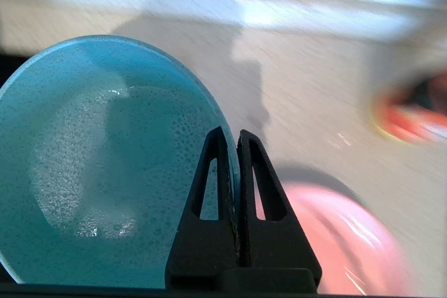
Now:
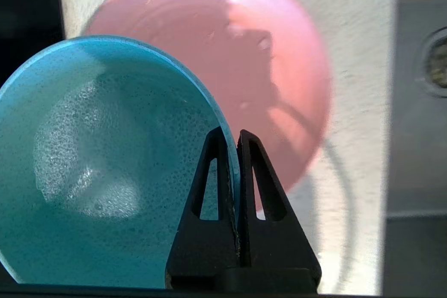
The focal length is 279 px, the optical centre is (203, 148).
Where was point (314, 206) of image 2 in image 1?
out of view
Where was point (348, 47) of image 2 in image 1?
[410, 236]
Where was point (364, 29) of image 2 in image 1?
[424, 222]
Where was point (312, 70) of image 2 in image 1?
[384, 260]
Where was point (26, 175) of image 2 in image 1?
moved
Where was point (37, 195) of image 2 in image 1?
moved
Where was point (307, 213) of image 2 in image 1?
out of view
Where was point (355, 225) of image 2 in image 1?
out of view
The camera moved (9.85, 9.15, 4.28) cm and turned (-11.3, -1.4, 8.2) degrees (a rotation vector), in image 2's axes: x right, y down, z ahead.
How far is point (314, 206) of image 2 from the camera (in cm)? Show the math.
In image 1: out of view, so can't triangulate
Estimated depth ≈ 25.9 cm
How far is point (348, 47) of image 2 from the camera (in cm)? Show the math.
In image 1: (410, 236)
Lens distortion: small
Without the rotation = (410, 236) rotated by (11.3, 1.4, -8.2) degrees = (421, 150)
Shift in y = 150 - 47 = 103 px
Pixels from centre = 150 - 148 = 2 px
Depth = (focal length × move down - pixels from centre × move ahead) / shift = (279 × 9.15 - 2 × 4.28) / 103 = (2552.85 - 8.56) / 103 = 2544.29 / 103 = 24.7 cm
